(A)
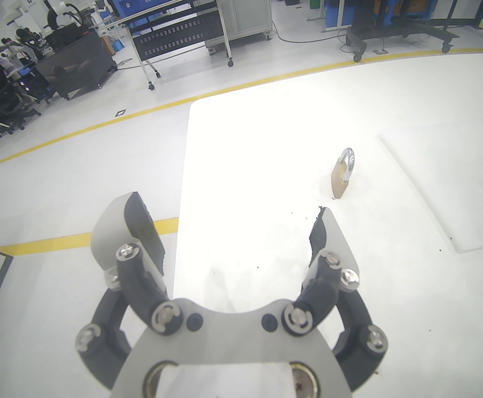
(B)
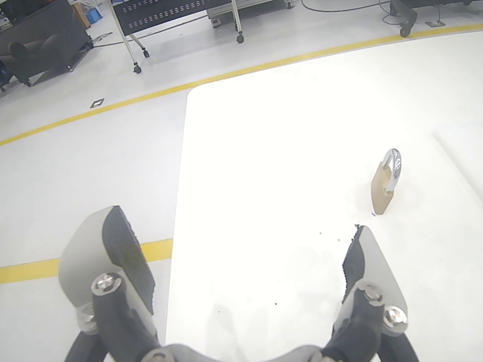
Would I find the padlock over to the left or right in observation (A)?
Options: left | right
right
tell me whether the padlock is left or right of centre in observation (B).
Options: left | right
right
